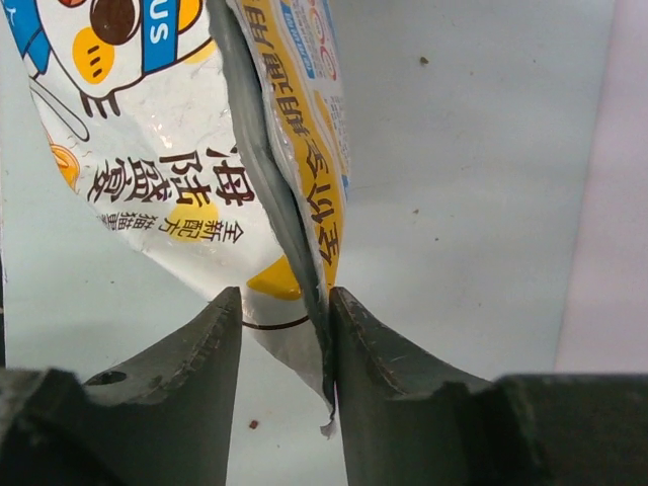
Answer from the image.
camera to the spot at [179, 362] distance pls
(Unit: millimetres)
80 millimetres

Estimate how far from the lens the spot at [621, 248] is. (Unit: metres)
0.625 metres

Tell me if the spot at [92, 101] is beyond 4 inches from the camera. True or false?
true

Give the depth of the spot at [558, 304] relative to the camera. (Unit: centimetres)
67.1 centimetres

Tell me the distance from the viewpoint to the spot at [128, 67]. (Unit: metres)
0.160 metres

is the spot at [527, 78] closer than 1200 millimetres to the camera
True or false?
true

